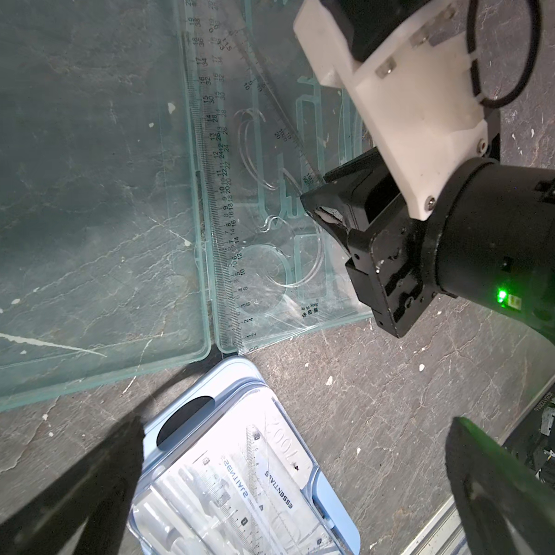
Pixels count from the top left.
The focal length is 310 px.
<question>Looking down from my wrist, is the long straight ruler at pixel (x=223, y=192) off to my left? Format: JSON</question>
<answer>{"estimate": true}</answer>
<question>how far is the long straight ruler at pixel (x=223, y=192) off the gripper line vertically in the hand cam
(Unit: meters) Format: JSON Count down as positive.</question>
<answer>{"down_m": -0.036}</answer>
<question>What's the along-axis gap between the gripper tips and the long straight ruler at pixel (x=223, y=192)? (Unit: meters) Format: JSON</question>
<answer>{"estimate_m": 0.142}</answer>
